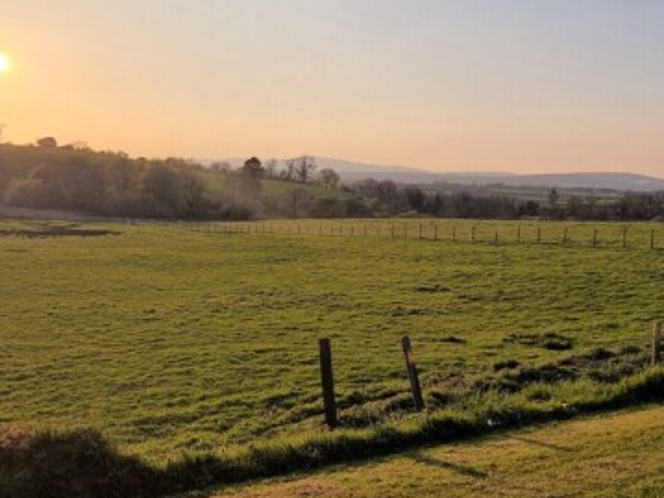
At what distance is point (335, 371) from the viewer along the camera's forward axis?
76.6 feet

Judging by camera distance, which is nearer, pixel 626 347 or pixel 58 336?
pixel 626 347

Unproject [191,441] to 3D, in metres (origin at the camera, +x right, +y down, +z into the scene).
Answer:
(-3.05, 4.19, 16.70)

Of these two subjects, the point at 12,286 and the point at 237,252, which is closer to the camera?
the point at 12,286

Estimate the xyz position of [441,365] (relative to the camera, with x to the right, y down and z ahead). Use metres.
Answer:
(3.41, 3.62, 23.31)

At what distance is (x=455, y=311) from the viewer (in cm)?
3544

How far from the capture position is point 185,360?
26.3m

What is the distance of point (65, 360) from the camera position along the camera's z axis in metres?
26.7

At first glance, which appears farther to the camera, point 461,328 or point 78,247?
point 78,247

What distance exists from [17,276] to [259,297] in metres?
18.9

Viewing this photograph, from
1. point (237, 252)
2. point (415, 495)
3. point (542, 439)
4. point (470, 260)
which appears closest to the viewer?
point (415, 495)

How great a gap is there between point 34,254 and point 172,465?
2254 inches

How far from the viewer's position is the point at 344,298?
40.0m

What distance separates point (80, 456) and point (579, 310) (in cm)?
2792

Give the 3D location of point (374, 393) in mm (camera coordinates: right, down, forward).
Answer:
(1148, 3836, 20057)

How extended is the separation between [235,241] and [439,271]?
34368 mm

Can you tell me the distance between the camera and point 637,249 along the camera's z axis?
54.9 metres

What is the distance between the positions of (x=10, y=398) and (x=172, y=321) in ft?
42.6

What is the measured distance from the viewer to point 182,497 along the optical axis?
10982 mm

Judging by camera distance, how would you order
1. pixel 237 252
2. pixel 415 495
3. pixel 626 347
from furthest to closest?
1. pixel 237 252
2. pixel 626 347
3. pixel 415 495

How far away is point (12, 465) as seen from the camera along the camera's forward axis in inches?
431

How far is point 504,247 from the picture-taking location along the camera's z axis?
6156cm

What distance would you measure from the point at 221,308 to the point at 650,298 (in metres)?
21.4
